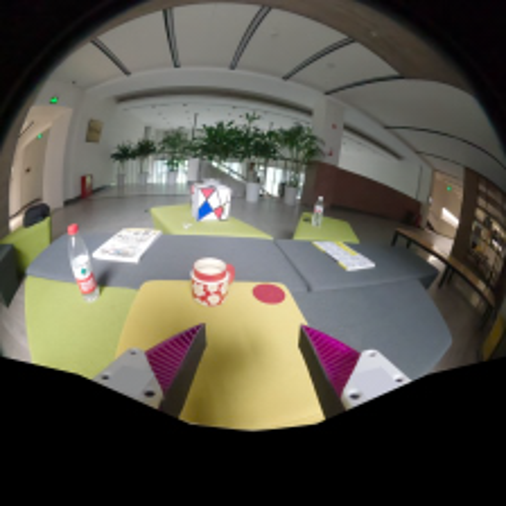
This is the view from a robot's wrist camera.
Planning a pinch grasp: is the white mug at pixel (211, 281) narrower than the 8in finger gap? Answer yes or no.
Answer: Yes
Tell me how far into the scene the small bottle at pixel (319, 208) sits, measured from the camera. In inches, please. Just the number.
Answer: 56.1
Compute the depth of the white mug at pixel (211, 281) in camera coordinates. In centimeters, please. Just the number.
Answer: 42.9
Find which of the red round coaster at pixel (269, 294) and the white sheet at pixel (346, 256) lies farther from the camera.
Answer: white sheet
